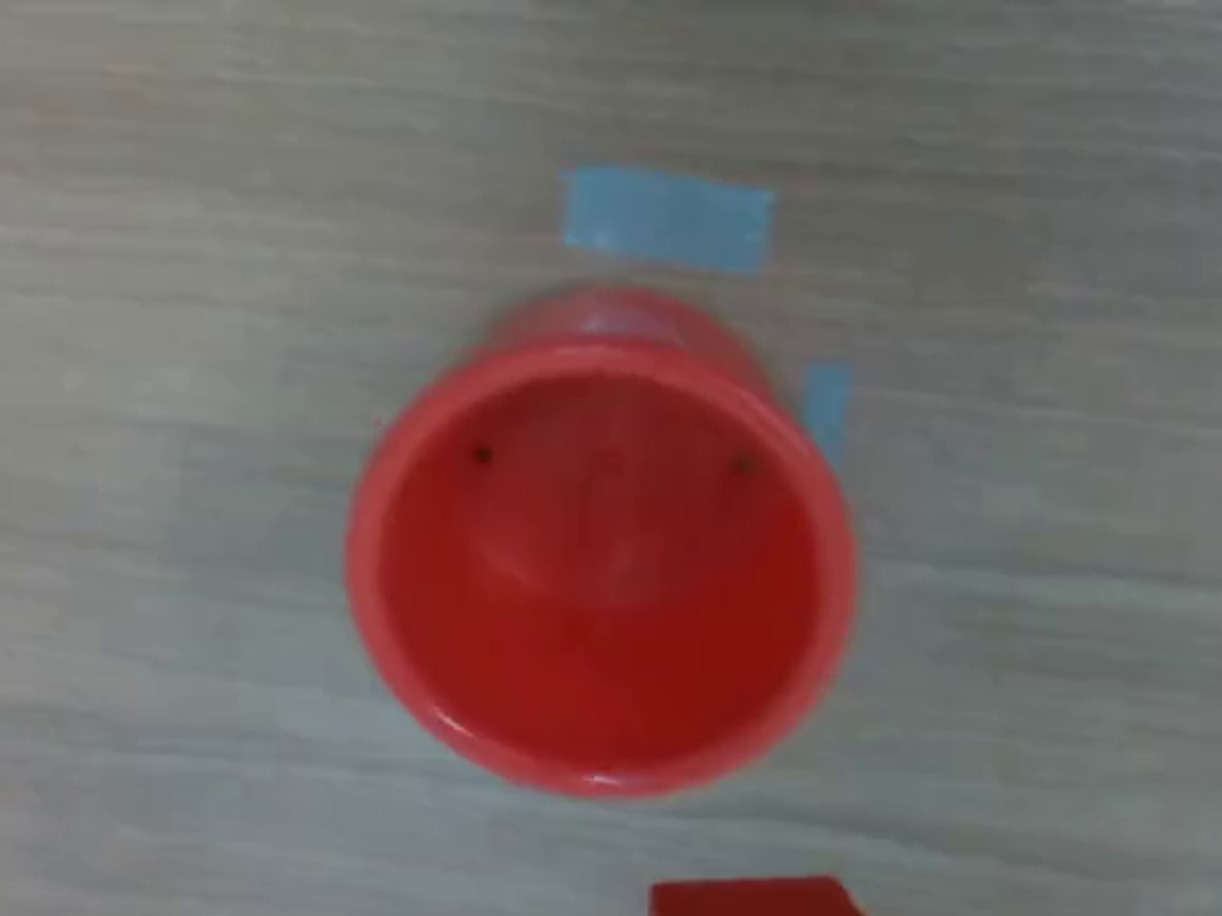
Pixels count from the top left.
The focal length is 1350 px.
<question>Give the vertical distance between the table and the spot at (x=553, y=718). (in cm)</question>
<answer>6.1</answer>
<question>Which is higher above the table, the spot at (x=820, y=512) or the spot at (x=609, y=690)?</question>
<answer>spot at (x=820, y=512)</answer>
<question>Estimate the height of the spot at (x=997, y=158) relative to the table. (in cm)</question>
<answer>0.0</answer>
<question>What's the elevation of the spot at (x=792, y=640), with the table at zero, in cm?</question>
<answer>6.6</answer>
